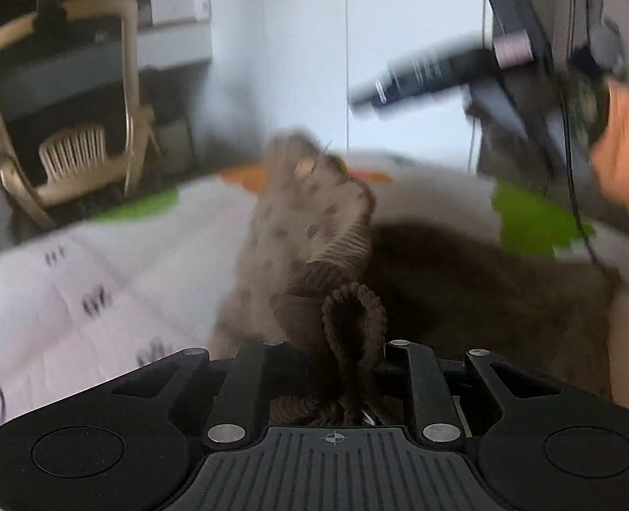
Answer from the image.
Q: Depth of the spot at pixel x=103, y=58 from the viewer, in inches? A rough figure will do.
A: About 28in.
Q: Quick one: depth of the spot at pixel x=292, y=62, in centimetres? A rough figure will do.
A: About 101cm.
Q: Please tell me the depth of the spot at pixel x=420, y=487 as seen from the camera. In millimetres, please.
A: About 46mm.
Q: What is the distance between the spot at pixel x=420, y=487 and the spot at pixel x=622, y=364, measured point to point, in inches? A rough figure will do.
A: About 11in.
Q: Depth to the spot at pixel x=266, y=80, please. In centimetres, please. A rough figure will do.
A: About 115cm.
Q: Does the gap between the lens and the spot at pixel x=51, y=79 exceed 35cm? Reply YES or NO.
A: YES.
